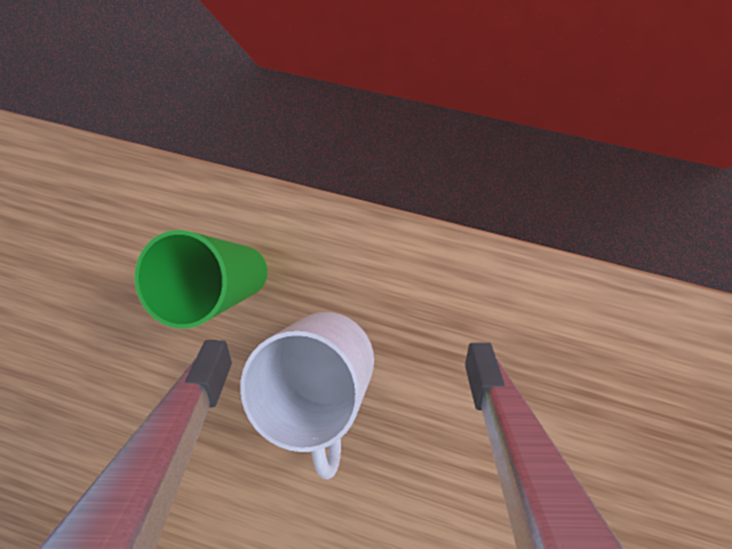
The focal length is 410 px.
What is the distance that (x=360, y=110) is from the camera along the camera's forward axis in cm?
111.0

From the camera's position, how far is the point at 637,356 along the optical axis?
0.325 meters

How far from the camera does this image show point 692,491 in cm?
32.7

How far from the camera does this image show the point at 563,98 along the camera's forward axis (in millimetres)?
852

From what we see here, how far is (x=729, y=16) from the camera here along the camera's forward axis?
1.669 ft

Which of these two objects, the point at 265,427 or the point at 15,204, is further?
the point at 15,204

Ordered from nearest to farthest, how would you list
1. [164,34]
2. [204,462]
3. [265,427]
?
[265,427] → [204,462] → [164,34]

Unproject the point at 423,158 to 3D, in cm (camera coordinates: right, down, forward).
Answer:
(15.6, -31.4, 109.6)

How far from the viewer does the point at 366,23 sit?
0.754m

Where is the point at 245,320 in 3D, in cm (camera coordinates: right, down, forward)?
(-11.0, 4.2, 36.8)

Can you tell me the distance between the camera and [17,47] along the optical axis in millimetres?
1236

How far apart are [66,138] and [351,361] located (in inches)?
13.61

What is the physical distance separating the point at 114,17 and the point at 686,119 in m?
1.492

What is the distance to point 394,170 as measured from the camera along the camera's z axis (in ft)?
3.636

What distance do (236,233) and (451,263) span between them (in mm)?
192

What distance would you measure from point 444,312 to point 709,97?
72.5 cm

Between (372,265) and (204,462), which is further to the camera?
(204,462)
